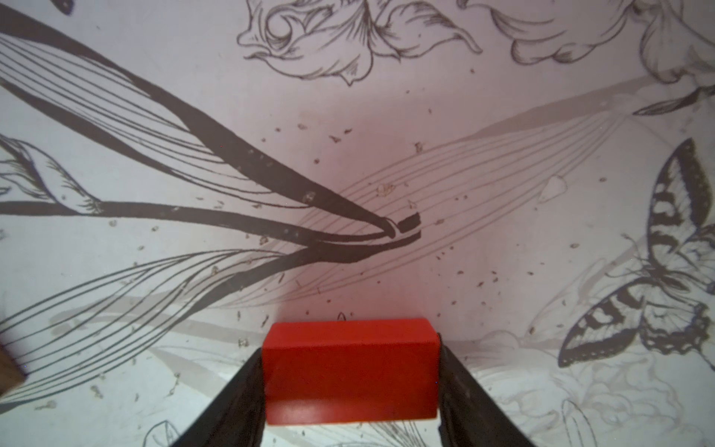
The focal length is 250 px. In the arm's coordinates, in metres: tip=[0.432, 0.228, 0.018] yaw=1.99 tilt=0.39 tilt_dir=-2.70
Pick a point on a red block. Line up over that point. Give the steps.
Red block: at (350, 371)
Spot straight below the gripper: (352, 362)
Error right in the picture ≈ 0.000 m
Error up in the picture ≈ 0.002 m
Picture right, in the arm's axes = (cos(yaw), sin(yaw)) = (cos(1.99), sin(1.99)) = (-0.407, 0.913)
Picture up, in the arm's axes = (-sin(yaw), cos(yaw)) = (-0.913, -0.407)
Move = error right × picture right + error up × picture up = 0.000 × (-0.407, 0.913) + 0.002 × (-0.913, -0.407) = (-0.002, -0.001) m
New position = tip + move = (0.432, 0.228) + (-0.002, -0.001) = (0.430, 0.227) m
Length of the move = √((-0.002)² + (-0.001)²) = 0.002 m
Already lined up (within 0.02 m)? 0.002 < 0.02, so yes
